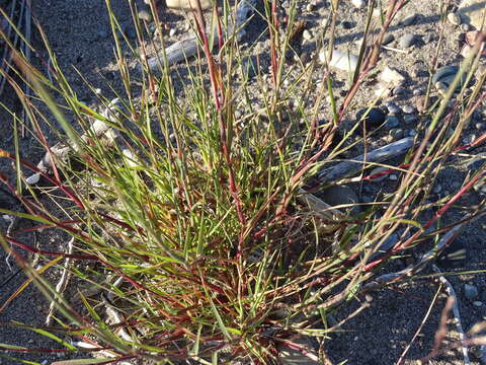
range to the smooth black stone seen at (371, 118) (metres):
0.978
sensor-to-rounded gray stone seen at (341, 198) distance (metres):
0.920
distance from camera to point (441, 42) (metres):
1.040
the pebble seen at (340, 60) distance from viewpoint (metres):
1.045
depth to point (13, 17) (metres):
1.133
